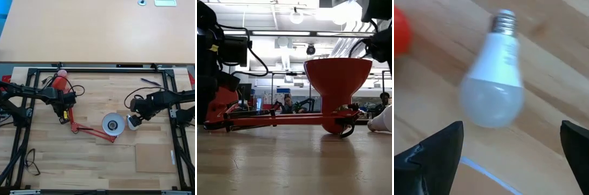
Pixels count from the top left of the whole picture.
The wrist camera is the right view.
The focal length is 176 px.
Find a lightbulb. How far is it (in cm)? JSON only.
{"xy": [493, 84], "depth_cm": 14.5}
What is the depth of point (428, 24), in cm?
19.0
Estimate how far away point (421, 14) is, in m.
0.188
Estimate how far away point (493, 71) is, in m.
0.147
